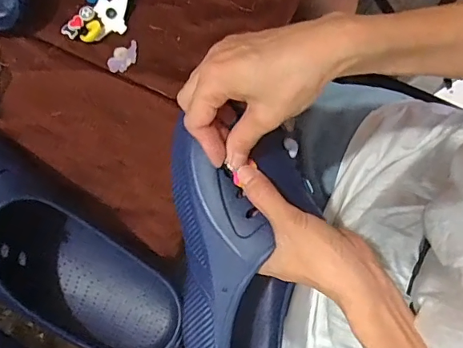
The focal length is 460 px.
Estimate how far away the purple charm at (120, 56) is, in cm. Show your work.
Opposite edges: (135, 40), (110, 71)
True span ≈ 4.0 cm
Apparent span = √((135 − 110)² + (71 − 40)²) = 40 px
Depth = focal length × true span ÷ apparent span = 460 × 4.0 ÷ 40 = 46.0 cm
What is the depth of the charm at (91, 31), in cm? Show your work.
Opposite edges: (97, 20), (85, 42)
True span ≈ 2.6 cm
Apparent span = √((97 − 85)² + (42 − 20)²) = 25 px
Depth = focal length × true span ÷ apparent span = 460 × 2.6 ÷ 25 = 47.8 cm
